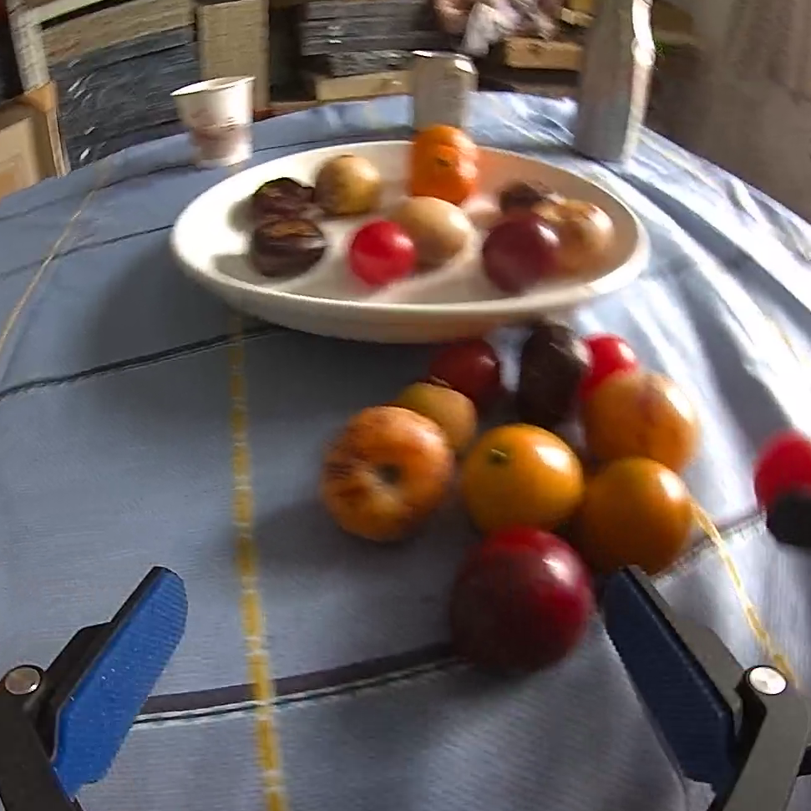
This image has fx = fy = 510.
Which way across the photo must the dark wrinkled fruit @ (557, 360) be dragged so that it reaches the red tomato @ (381, 258)? Answer right or left.
left
Please say whether the red tomato @ (381, 258) is too wide for gripper fingers that open to 0.02 m.
yes
What camera-frame translation would place the white plate @ (445, 315) exactly where the dark wrinkled fruit @ (557, 360) is (left/right, up/down, forward/back)? (Unit: m)
0.040 to the right, 0.015 down and 0.001 back
